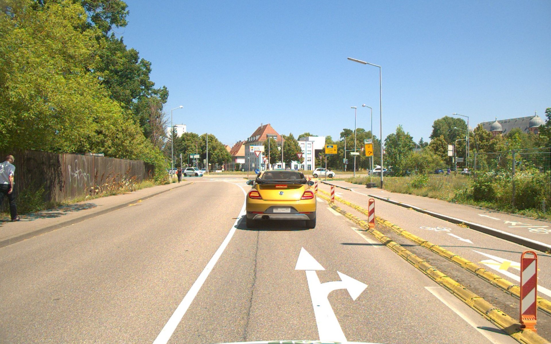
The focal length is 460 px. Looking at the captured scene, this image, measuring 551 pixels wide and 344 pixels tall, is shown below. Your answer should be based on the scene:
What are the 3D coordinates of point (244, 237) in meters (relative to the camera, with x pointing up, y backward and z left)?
(-1.44, -10.18, 0.77)

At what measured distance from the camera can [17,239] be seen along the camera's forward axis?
32.9ft

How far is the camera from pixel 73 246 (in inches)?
372

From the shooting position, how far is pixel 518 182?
50.7 feet

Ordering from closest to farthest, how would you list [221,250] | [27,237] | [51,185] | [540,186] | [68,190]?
[221,250] → [27,237] → [540,186] → [51,185] → [68,190]

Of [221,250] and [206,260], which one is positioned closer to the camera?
[206,260]

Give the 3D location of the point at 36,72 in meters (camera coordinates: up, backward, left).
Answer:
(2.28, -11.49, 6.04)

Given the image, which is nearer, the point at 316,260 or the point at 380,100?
the point at 316,260

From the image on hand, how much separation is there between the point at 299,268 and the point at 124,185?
25006mm

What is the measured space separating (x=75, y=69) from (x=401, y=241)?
1175 centimetres

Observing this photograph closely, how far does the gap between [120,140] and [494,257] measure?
38.0 meters

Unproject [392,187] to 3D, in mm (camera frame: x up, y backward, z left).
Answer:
(-1147, -30828, -7456)

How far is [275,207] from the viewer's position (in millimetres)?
10892

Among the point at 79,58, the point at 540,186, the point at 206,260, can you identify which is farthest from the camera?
the point at 79,58

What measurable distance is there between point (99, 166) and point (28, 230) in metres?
14.3

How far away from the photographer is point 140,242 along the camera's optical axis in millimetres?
9799

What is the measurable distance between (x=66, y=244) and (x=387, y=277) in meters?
6.68

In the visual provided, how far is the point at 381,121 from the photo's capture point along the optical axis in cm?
3299

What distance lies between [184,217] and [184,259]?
6.98 meters

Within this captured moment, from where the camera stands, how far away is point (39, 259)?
318 inches

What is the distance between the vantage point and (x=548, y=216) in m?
13.0

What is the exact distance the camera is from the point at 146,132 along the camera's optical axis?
4866 centimetres

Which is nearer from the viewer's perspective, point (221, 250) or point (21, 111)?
point (221, 250)
